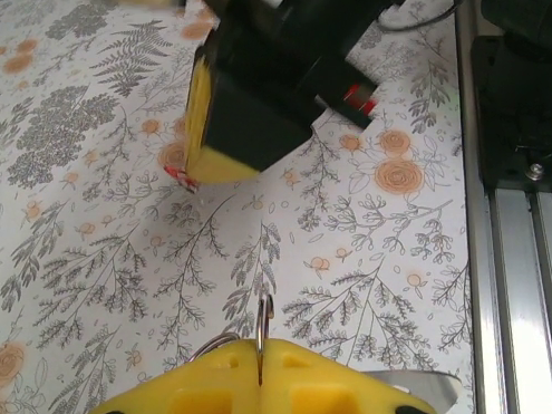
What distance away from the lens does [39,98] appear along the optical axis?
49.1 cm

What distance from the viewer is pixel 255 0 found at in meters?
0.188

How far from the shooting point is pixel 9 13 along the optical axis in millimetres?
630

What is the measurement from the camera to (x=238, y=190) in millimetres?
379

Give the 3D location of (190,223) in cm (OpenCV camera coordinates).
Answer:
(-7.3, 1.4, 36.2)

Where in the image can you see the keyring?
[265,318]

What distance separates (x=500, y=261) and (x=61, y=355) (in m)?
0.321

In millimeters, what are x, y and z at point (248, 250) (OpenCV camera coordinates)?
(-22, 34, 342)

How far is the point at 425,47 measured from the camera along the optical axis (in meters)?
0.476

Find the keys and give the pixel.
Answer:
(184, 176)

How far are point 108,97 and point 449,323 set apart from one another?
16.07 inches

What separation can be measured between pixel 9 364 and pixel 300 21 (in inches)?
12.00

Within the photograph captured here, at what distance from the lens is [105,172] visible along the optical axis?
40.8 cm

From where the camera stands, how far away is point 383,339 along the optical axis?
29.1cm

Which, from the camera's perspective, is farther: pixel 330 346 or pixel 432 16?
pixel 432 16

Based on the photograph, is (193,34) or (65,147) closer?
(65,147)

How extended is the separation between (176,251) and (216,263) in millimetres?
36

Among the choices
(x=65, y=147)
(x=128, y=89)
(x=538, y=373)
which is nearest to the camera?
(x=538, y=373)

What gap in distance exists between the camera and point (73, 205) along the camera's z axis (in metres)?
0.386
